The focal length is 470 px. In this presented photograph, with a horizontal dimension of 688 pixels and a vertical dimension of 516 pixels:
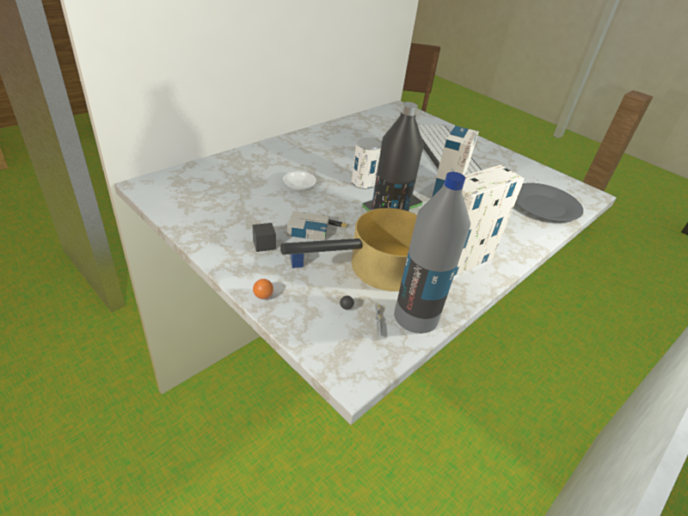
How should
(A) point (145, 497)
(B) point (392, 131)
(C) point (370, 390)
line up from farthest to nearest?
(A) point (145, 497), (B) point (392, 131), (C) point (370, 390)

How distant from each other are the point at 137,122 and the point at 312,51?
56.3 cm

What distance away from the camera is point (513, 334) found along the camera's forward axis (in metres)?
2.138

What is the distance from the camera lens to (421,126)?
62.74 inches

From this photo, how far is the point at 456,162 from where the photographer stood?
1.178 m

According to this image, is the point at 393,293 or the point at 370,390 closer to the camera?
the point at 370,390

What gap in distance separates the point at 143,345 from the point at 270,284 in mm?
1230

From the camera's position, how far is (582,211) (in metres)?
1.258

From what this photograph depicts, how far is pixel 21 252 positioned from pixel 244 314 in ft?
6.246

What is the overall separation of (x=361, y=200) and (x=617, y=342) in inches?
64.01

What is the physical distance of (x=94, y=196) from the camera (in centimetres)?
167.7

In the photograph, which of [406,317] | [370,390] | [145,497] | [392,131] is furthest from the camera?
[145,497]

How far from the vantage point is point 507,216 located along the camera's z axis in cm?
100.6

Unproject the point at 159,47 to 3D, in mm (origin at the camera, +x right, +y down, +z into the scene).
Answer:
(-424, -484, 1078)

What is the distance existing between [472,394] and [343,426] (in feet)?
1.780

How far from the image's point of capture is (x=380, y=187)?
1.021 meters

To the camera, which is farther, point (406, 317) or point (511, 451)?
point (511, 451)

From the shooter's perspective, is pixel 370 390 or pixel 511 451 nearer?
pixel 370 390

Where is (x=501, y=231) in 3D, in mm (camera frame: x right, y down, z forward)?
(347, -58, 1032)

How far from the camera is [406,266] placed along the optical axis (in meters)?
0.830

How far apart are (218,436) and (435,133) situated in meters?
1.269

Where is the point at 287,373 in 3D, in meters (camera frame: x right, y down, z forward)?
(-0.222, 0.456, 1.848)

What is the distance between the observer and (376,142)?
4.009 feet
